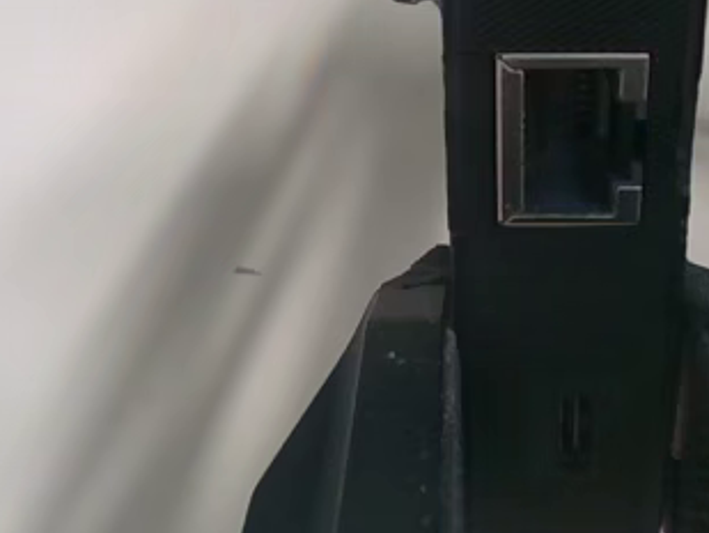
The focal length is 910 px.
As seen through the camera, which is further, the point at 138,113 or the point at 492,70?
the point at 138,113

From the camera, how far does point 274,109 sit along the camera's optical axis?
0.281 m

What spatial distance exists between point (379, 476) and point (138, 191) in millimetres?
184

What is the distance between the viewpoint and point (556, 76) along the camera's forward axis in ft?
0.247

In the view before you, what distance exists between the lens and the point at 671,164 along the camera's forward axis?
0.246 feet

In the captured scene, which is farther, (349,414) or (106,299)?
(106,299)

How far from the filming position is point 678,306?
78mm

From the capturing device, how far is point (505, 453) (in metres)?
0.086

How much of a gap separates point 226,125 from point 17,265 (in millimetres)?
80

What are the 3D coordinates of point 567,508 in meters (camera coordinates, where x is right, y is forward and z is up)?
(0.021, 0.087, -0.023)

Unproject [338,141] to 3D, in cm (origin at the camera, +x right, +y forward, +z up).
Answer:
(-0.5, 28.0, 3.9)

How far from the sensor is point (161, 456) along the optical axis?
187mm

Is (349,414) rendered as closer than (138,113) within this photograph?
Yes

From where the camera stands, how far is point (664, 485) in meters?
0.084

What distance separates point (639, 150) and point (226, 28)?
24.6 cm

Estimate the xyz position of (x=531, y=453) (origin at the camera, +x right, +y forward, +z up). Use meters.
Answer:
(0.017, 0.085, -0.018)

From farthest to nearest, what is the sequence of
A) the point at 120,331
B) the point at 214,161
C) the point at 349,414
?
the point at 214,161, the point at 120,331, the point at 349,414

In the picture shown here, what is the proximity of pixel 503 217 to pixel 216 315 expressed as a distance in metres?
0.146

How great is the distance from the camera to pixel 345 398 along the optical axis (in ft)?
0.237

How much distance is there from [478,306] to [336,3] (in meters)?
0.279

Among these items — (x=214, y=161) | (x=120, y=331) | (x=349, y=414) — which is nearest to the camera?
(x=349, y=414)

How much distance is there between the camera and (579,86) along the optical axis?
2.97 inches
